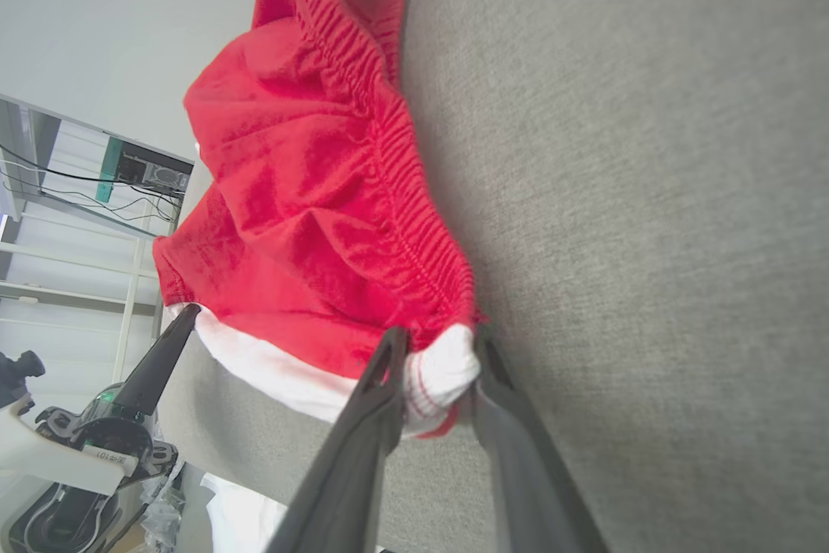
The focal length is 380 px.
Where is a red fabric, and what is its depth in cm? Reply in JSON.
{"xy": [312, 250], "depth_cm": 12.2}
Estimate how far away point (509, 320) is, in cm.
9.6
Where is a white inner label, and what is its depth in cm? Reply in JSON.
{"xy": [124, 460], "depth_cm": 22.0}
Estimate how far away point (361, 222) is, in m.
0.117
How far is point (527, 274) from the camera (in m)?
0.093
